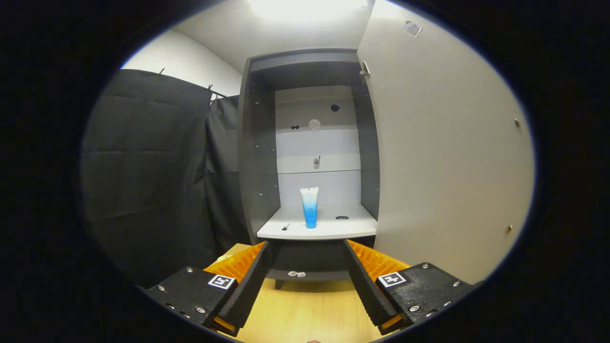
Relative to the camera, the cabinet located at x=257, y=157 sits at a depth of 0.45 metres.
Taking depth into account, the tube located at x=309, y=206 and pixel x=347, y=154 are 0.33 metres apart.
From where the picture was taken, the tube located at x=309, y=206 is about 0.42 metres away.
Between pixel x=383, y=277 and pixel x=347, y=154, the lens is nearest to pixel x=383, y=277.
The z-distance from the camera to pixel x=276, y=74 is 0.42 metres.
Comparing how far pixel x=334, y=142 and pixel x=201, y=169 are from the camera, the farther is pixel x=201, y=169.
